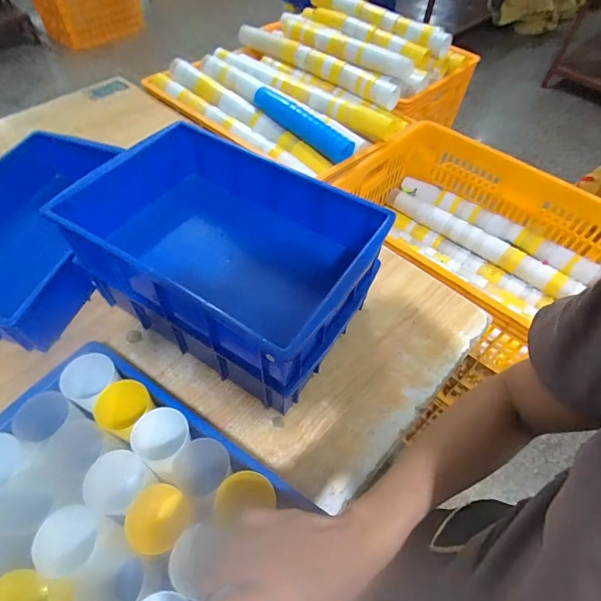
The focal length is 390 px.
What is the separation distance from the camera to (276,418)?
57.8 cm

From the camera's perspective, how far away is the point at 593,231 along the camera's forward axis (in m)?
1.002

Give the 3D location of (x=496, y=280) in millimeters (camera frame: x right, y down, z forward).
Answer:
(542, -55, 1085)

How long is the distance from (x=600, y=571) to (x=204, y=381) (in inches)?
20.21

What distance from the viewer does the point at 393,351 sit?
2.154 ft

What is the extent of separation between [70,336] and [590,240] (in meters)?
1.212

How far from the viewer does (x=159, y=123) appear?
3.559ft

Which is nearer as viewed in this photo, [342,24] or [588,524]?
[588,524]

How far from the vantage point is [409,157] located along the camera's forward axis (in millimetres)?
1103

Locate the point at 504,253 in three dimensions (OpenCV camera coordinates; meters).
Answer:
(0.559, -0.127, 1.072)

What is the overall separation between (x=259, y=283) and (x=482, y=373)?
1.808ft

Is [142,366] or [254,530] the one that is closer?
[254,530]

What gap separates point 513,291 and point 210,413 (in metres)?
0.854

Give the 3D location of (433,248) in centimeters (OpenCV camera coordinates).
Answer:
(37.7, -14.7, 111.0)

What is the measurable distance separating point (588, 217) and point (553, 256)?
12.1 centimetres

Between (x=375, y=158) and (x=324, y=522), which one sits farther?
(x=375, y=158)

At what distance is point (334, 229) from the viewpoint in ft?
2.094

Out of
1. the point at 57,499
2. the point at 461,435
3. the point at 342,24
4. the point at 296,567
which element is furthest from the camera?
the point at 342,24

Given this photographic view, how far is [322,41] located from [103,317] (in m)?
1.214

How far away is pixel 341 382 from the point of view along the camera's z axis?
0.618 metres

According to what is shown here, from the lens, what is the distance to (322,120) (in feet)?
3.231

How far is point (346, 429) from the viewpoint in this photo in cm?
57.2

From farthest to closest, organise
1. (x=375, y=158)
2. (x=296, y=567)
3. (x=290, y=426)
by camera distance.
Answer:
1. (x=375, y=158)
2. (x=290, y=426)
3. (x=296, y=567)
